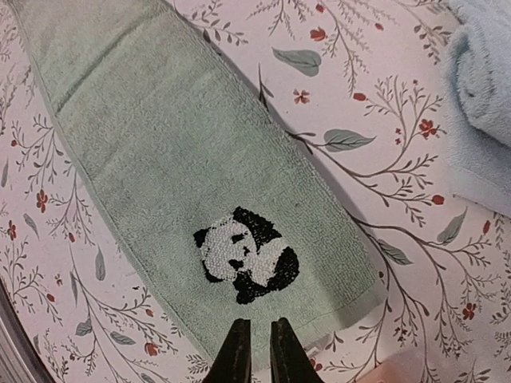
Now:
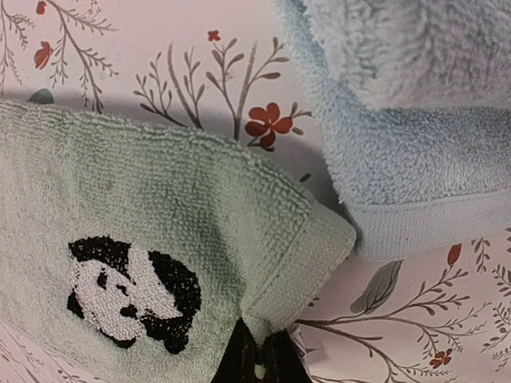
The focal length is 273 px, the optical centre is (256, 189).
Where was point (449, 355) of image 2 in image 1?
[473, 310]
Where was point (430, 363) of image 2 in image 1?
[463, 311]
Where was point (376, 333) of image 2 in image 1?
[444, 264]
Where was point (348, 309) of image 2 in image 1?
[436, 237]
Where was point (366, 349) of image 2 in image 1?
[436, 275]
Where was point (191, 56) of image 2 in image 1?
[404, 85]
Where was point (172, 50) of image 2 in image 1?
[397, 78]
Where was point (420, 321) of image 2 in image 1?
[465, 266]
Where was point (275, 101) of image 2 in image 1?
[432, 120]
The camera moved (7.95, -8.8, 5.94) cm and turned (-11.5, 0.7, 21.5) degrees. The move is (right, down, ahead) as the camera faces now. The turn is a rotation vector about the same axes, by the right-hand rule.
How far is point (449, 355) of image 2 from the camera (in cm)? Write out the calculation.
Match in image 1: (473, 310)
Lens distortion: too large to triangulate
Estimated depth ~ 9.5 cm
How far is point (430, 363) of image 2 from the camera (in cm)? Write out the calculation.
Match in image 1: (463, 311)
Lens distortion: too large to triangulate
Estimated depth ~ 9.7 cm
